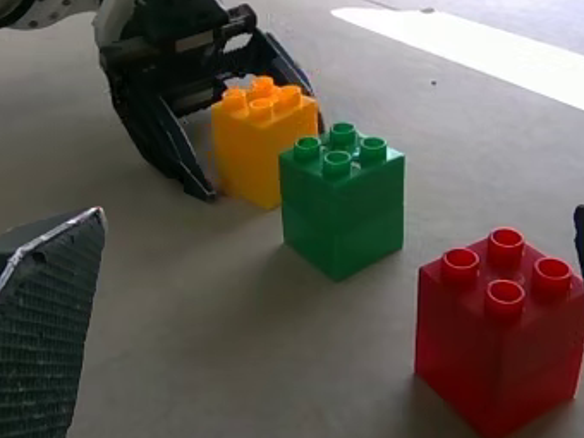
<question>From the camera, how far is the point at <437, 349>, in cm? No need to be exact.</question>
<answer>19 centimeters</answer>
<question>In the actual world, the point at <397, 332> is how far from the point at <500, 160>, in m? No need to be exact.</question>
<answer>0.11 meters</answer>
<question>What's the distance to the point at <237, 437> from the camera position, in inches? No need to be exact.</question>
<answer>7 inches</answer>
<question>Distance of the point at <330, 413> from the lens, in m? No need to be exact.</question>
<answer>0.19 meters</answer>
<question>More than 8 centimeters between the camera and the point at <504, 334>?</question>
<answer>Yes</answer>
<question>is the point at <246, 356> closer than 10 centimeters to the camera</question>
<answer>No</answer>
